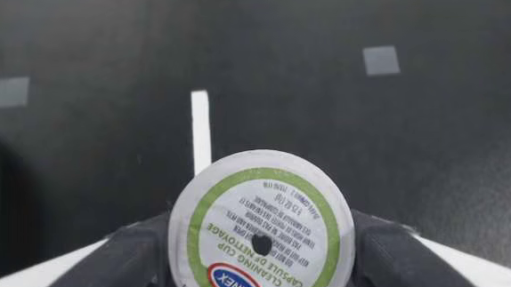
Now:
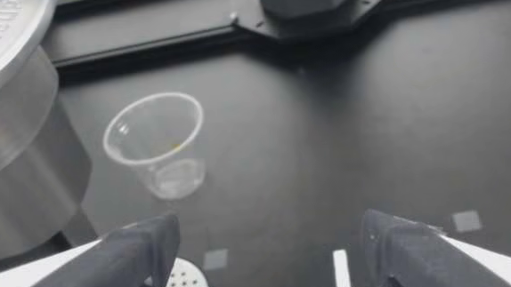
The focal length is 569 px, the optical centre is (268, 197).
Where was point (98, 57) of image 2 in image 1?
out of view
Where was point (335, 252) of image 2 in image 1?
[193, 93]
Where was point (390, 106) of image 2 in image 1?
out of view
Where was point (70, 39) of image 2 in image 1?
out of view
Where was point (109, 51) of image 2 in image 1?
out of view
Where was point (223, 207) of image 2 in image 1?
[26, 9]
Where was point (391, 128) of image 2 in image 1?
out of view
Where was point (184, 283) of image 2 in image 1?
out of view
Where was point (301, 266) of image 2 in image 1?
[141, 110]
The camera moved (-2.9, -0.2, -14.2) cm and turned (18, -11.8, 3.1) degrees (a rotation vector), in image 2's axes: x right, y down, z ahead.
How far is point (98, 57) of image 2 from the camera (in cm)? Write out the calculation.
In image 1: out of view, so can't triangulate
Depth by eye ≈ 67.5 cm
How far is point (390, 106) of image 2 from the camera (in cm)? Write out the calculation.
In image 1: out of view, so can't triangulate
Depth by eye ≈ 54.2 cm
